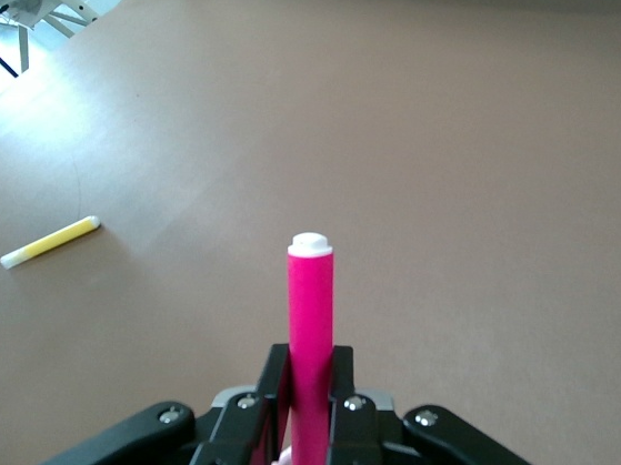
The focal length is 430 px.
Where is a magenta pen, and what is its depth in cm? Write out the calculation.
Position in the image: (311, 326)
Endpoints: (290, 357), (331, 357)
Span in the image = 331 - 290 = 41 px
Actual span ≈ 1.4 cm
Depth = focal length * actual span / span in the image = 430 * 1.4 / 41 = 14.7 cm
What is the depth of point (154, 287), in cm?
43.6
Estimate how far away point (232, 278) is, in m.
0.412
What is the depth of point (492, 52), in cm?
49.6
